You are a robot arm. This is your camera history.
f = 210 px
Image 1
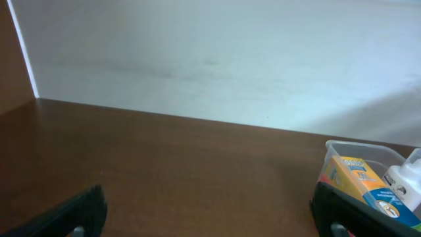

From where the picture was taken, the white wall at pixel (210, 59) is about 583 mm away.
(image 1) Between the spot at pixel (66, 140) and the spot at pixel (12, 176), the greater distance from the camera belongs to the spot at pixel (66, 140).
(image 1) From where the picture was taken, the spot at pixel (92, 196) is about 85 mm away.
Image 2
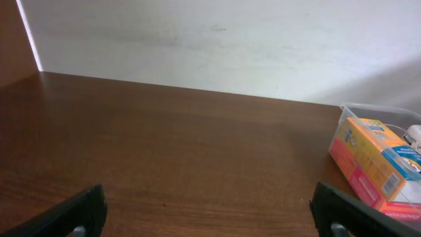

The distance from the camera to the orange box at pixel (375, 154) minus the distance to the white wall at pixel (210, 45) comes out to -280 mm.
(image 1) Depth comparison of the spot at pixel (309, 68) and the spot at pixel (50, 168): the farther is the spot at pixel (309, 68).
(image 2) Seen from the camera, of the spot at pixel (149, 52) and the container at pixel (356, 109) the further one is the spot at pixel (149, 52).
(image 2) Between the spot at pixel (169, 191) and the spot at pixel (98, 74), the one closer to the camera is the spot at pixel (169, 191).
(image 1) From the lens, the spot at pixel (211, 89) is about 622 mm away.
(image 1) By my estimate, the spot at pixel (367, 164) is 399 mm from the camera.
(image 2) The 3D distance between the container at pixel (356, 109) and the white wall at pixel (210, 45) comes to 376 mm.
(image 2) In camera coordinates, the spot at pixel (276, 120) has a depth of 517 mm.
